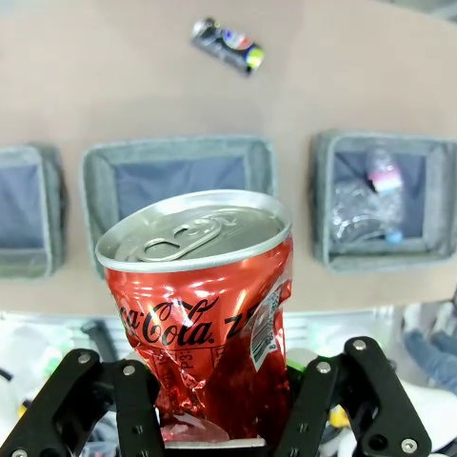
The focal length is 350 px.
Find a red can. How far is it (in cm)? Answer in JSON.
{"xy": [202, 315], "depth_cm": 9.8}
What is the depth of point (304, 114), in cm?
54.4
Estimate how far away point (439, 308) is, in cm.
155.1
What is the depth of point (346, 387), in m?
0.104
